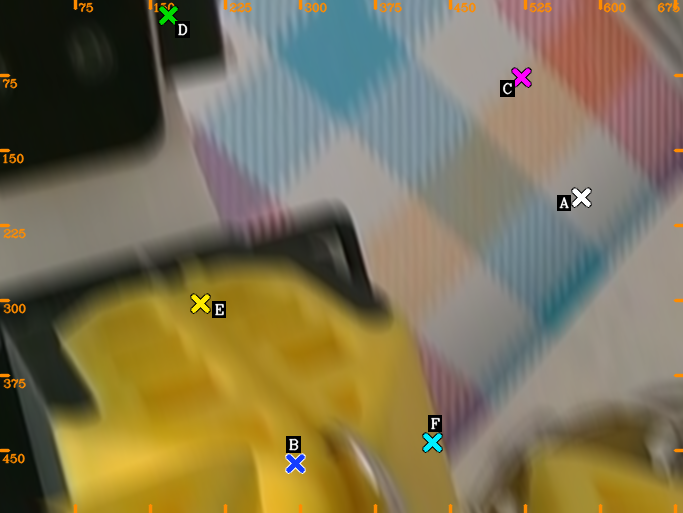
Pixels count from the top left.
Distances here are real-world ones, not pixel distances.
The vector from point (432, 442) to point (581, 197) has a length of 788mm.
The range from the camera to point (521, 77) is 845mm.
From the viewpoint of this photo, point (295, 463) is 107mm away.
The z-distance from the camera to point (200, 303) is 148mm.
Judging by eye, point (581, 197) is 881mm from the camera.
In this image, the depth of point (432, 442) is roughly 127mm.
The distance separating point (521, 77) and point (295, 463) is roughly 780mm.
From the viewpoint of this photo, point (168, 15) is 173mm away.
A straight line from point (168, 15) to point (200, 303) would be 59mm long.
